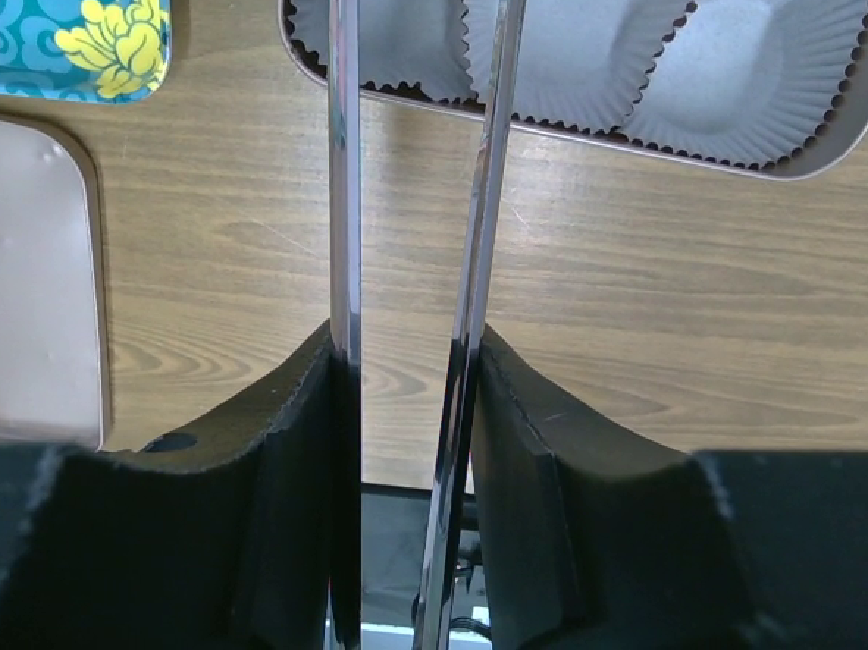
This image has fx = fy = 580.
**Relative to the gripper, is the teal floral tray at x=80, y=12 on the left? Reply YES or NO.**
YES

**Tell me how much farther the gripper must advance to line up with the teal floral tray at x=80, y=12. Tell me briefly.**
Approximately 144 mm.

